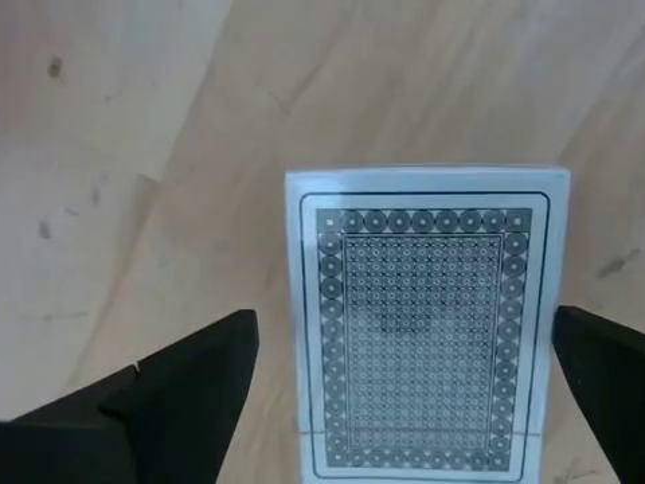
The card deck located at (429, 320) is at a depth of 108 millimeters.
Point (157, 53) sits 117 millimeters from the camera.
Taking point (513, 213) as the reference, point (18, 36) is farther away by 24 millimeters.
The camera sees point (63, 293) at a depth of 142 millimeters.
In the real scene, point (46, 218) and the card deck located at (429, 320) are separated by 115 millimeters, point to point.
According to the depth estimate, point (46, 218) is 136 millimeters from the camera.
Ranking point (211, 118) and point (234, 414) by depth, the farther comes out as point (211, 118).
